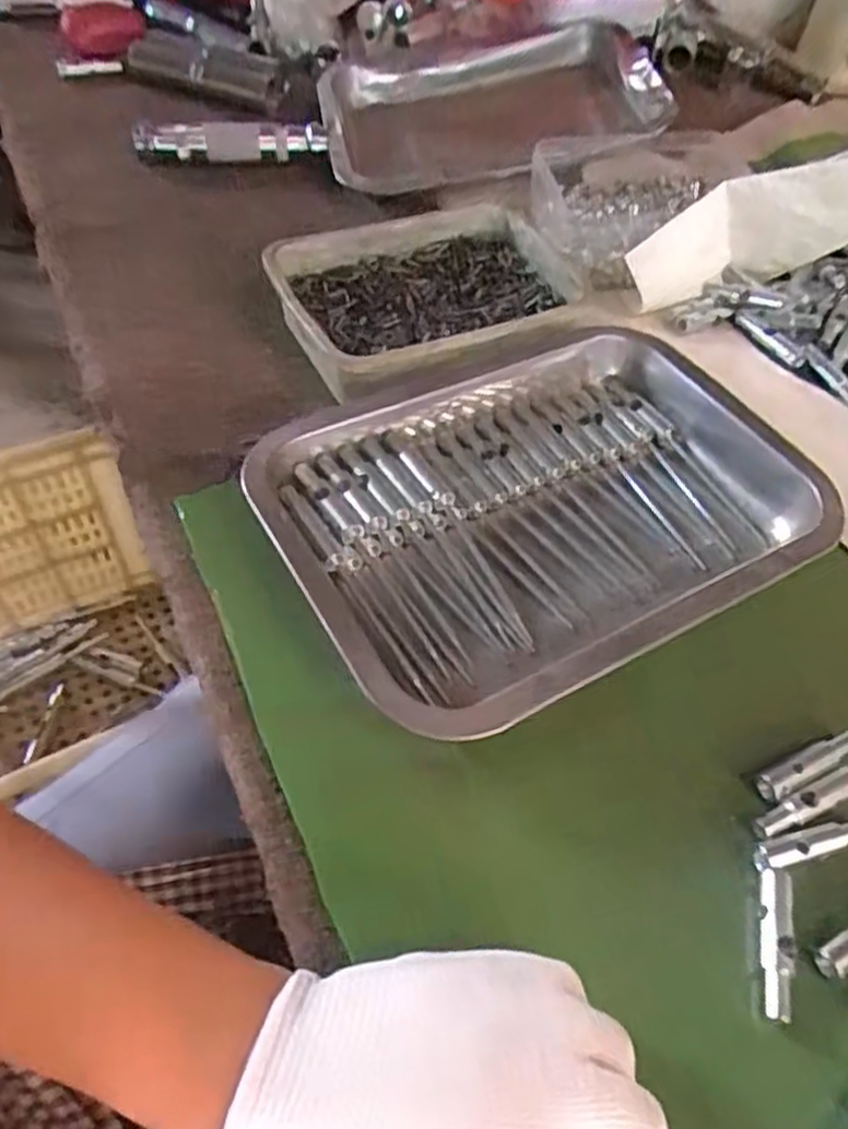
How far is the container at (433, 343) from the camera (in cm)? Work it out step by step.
Endpoints: (288, 329), (547, 244)
Actual size ≈ 16.7 cm
Size in pixels = √((547 − 288)² + (329 − 244)²) = 273 px
Focal length ≈ 790 px
Distance from the camera = focal length × actual size ÷ size in pixels = 790 × 16.7 ÷ 273 = 48.3 cm
